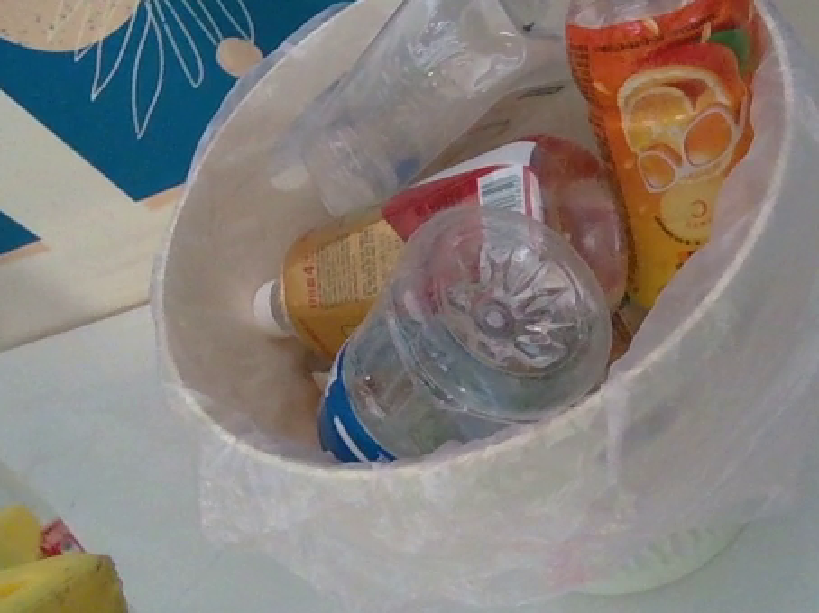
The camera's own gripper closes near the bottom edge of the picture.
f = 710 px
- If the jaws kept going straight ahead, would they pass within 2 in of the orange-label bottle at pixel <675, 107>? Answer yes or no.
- No
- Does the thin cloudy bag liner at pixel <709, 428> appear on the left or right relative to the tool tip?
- Going by the photo, right.
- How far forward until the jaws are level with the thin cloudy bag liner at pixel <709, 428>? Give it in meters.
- I'd say 0.110 m.
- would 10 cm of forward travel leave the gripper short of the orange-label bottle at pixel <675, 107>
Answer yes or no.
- Yes
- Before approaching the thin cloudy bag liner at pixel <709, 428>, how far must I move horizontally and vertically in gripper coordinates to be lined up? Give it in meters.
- It's 0.072 m right and 0.048 m down in the gripper's frame.
